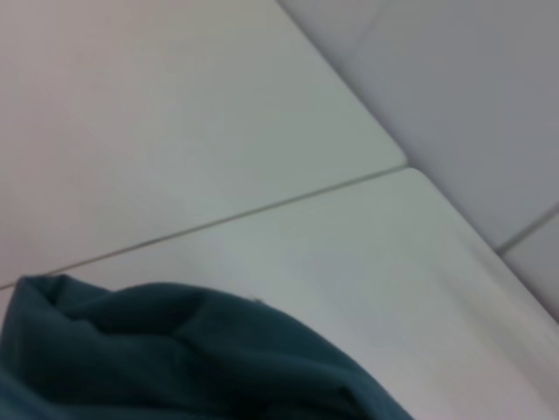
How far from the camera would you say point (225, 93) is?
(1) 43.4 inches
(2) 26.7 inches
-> 2
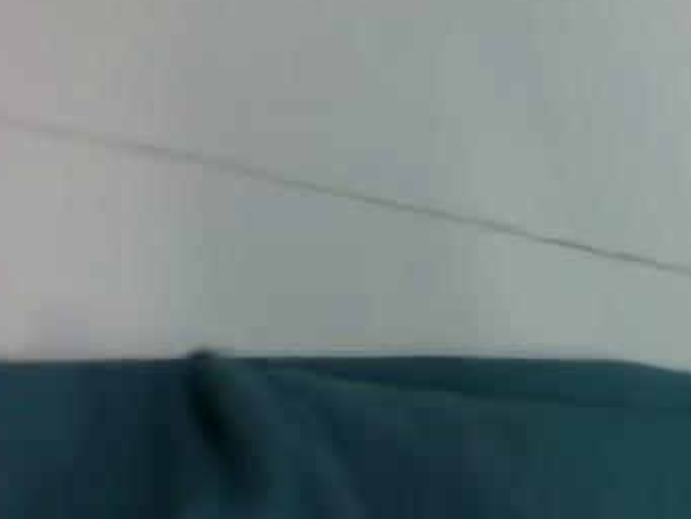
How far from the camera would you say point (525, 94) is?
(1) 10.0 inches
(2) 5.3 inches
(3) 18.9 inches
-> 3
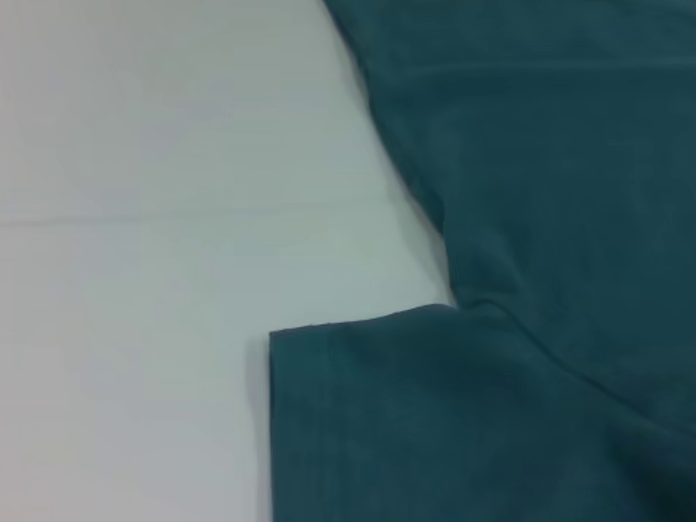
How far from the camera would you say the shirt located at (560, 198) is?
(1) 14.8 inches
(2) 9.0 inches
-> 1
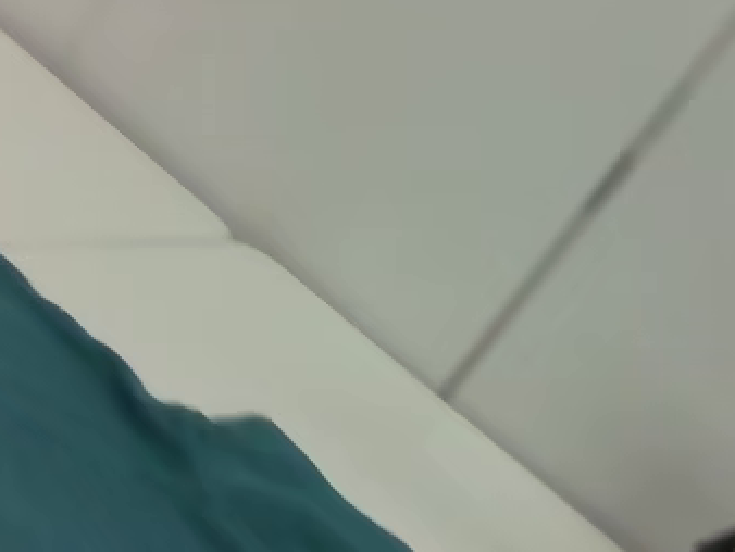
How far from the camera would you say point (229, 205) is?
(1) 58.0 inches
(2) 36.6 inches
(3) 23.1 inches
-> 2
